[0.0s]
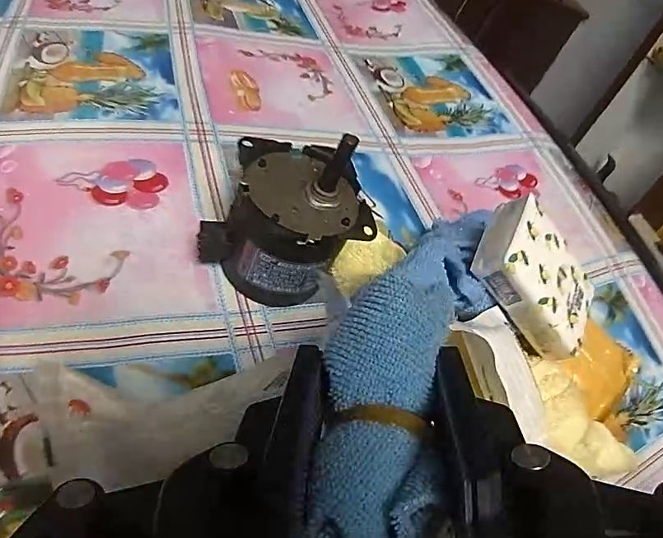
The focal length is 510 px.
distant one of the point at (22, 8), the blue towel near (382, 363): point at (22, 8)
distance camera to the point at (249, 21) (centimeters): 43.6
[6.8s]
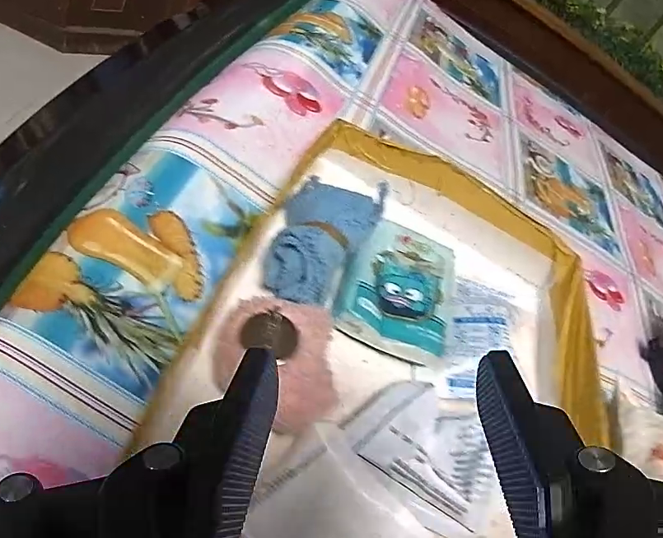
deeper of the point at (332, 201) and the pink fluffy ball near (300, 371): point at (332, 201)
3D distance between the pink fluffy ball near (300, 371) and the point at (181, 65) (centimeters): 23.1
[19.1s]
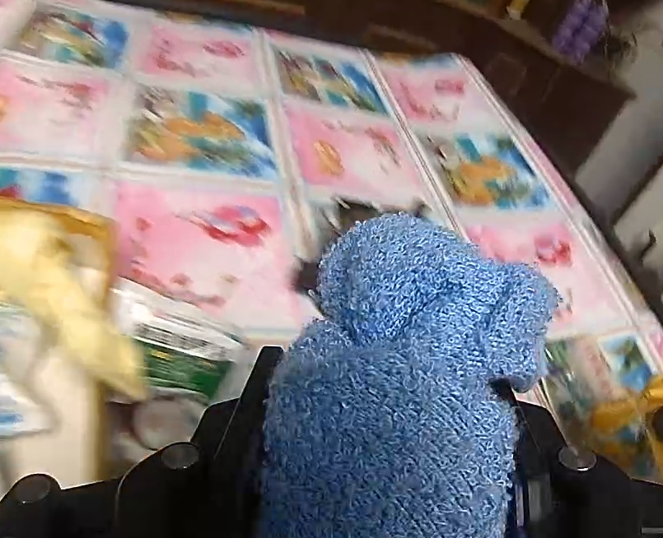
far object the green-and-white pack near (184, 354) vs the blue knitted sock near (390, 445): green-and-white pack
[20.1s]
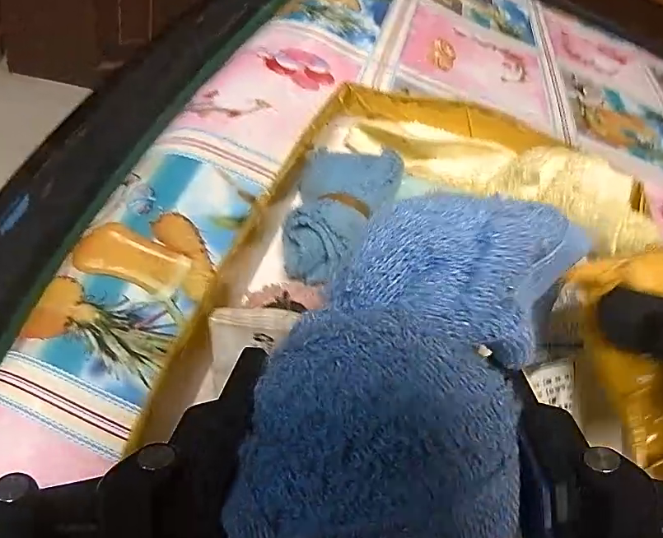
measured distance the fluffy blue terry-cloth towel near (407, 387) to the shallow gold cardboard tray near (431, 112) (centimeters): 21.4
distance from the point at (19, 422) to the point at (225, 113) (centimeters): 19.0
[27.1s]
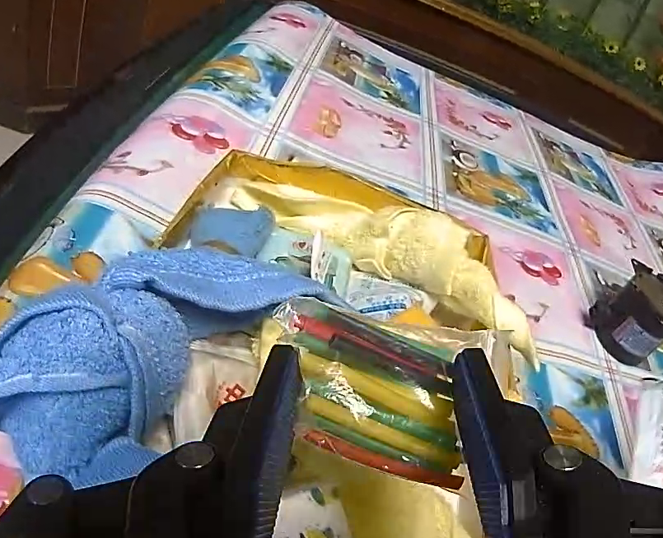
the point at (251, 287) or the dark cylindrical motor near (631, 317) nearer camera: point at (251, 287)
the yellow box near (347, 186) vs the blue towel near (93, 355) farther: yellow box
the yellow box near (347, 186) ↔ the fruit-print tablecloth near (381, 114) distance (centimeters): 22.0
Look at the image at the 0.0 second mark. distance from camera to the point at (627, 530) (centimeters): 6.2
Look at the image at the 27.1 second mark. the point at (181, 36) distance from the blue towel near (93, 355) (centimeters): 46.2
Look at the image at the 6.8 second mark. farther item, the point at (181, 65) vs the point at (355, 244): point at (181, 65)
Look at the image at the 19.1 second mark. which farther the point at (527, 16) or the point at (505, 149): point at (527, 16)
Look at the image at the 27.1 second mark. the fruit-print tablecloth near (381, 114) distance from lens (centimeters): 51.4
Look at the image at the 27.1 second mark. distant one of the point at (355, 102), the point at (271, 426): point at (355, 102)
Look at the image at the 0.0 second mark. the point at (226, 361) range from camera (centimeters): 22.8
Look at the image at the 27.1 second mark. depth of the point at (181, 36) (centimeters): 49.4
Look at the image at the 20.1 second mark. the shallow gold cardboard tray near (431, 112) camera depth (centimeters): 26.4
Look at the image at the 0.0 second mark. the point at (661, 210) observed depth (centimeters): 117.4
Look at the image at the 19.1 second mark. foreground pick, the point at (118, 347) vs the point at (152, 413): point at (118, 347)
